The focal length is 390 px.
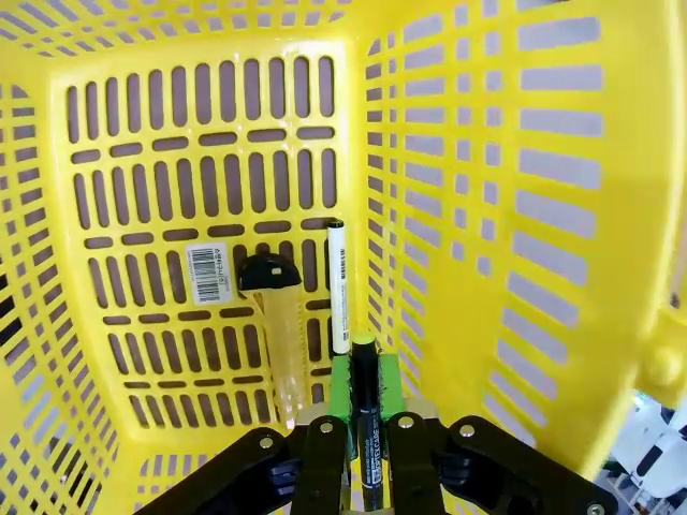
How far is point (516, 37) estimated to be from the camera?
88 mm

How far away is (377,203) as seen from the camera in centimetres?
20.5

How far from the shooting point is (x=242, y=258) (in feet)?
0.747

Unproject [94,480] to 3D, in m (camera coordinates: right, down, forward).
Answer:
(-0.167, 0.149, 0.194)

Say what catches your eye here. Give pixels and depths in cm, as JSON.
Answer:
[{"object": "thin black pen", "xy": [365, 412], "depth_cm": 13.1}, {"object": "basket floor", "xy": [151, 215], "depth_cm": 20.8}, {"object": "marker", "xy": [338, 283], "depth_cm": 23.6}, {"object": "yellow-and-black utility knife", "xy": [277, 334], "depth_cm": 23.3}]

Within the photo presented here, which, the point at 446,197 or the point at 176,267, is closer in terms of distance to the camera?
the point at 446,197

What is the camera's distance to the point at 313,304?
24.7cm

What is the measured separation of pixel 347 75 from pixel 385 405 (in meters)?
0.174

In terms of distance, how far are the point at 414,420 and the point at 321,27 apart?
187 mm

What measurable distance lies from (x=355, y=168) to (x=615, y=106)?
0.165 metres

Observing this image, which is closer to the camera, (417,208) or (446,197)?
(446,197)

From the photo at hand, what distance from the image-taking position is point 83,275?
0.209m

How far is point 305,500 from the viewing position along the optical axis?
76mm

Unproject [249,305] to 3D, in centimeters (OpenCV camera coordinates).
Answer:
(-5.8, 2.9, 23.9)

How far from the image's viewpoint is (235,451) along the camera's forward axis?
0.094 m

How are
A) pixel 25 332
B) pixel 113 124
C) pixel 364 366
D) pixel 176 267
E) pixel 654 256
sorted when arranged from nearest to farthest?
pixel 654 256
pixel 364 366
pixel 25 332
pixel 113 124
pixel 176 267

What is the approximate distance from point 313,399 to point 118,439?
15.6 centimetres

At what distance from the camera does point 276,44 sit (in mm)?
188
